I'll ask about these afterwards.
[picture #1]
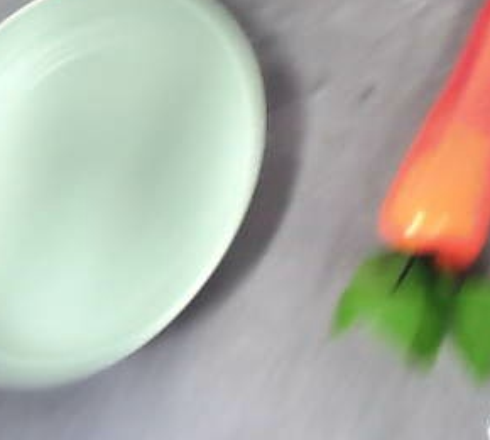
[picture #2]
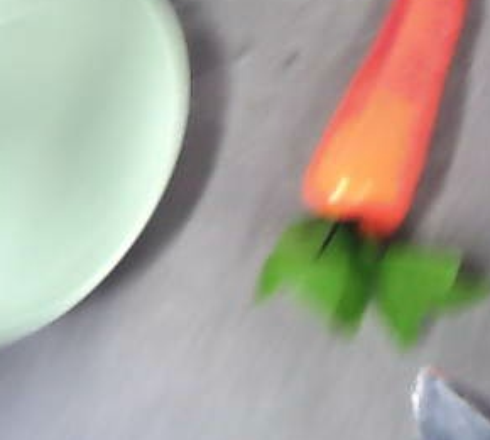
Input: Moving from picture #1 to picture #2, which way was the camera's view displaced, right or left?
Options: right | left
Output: right
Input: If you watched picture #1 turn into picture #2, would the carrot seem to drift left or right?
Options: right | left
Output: left
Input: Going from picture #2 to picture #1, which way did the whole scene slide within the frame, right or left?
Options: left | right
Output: right
